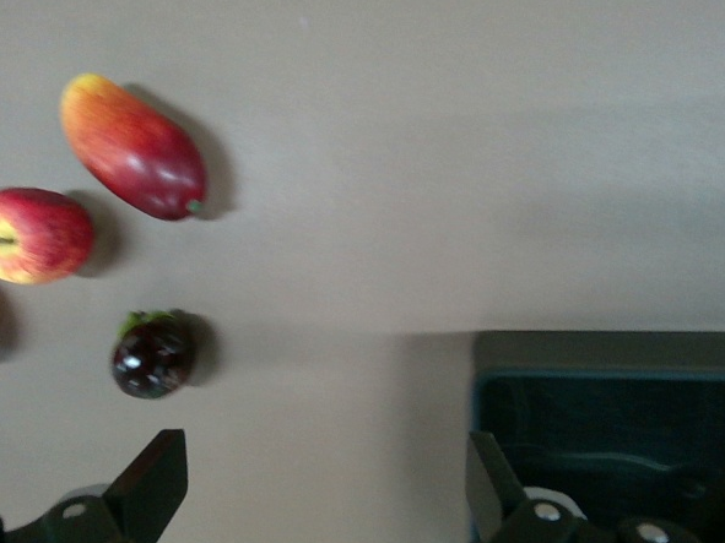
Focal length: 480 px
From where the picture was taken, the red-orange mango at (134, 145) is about 30 centimeters away.
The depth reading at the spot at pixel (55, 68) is 36 centimeters.
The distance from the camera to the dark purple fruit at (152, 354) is 34 centimeters.
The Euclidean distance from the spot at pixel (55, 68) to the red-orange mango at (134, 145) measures 13 centimeters.
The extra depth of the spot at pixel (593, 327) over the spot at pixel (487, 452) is 20 centimeters.
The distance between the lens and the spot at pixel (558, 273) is 33 centimeters.
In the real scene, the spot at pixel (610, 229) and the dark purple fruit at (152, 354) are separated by 33 centimeters, point to point.
